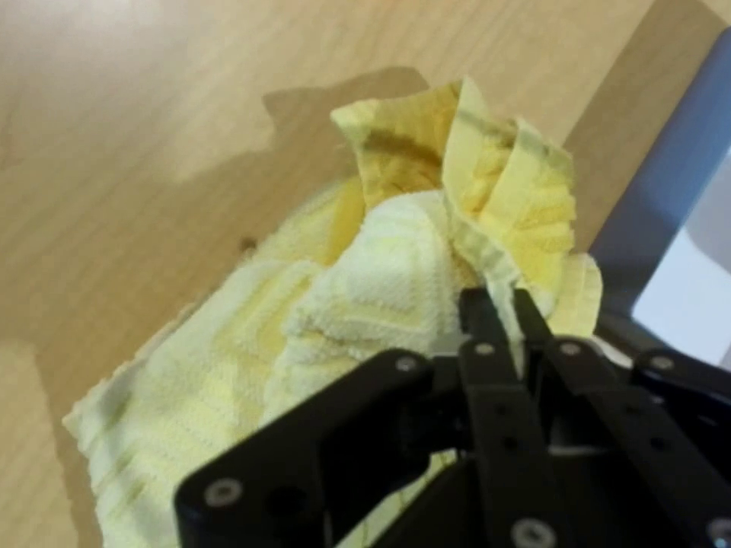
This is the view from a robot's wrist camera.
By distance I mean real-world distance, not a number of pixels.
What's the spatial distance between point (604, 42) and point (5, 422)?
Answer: Roughly 0.296 m.
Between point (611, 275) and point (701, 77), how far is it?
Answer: Roughly 0.110 m.
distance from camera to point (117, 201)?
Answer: Roughly 0.222 m.
